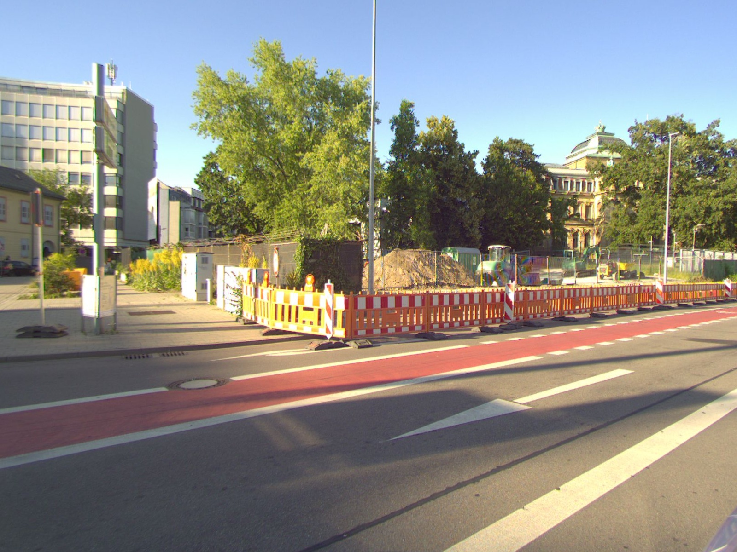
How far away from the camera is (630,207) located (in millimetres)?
71038

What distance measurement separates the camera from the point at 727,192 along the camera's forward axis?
5949 centimetres

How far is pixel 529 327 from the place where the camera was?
12672 millimetres

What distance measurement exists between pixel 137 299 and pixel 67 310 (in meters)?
3.89

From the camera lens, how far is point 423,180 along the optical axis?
46.4 meters

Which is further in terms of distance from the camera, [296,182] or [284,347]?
[296,182]

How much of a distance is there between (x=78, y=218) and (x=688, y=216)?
7942 cm

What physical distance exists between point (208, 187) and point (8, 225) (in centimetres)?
2127

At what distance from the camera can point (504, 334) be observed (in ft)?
36.8

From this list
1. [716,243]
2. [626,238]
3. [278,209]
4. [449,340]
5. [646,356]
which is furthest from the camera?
[626,238]

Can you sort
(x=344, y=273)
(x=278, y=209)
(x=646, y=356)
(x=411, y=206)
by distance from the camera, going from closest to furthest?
(x=646, y=356)
(x=344, y=273)
(x=278, y=209)
(x=411, y=206)

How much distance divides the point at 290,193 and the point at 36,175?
129ft

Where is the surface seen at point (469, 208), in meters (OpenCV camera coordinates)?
(11.36, -7.32, 50.54)

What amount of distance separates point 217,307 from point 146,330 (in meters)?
4.75

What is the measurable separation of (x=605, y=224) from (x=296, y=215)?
58.1 metres

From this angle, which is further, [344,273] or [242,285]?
[344,273]

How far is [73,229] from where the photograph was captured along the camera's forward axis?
7216cm

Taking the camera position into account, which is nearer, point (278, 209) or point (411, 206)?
point (278, 209)

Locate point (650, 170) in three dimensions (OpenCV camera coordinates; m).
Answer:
(39.10, -14.06, 61.26)

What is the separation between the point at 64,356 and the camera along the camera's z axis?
844 centimetres

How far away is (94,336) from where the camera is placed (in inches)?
395

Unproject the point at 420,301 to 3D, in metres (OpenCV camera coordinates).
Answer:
(1.27, 0.58, 11.00)

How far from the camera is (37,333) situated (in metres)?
9.86
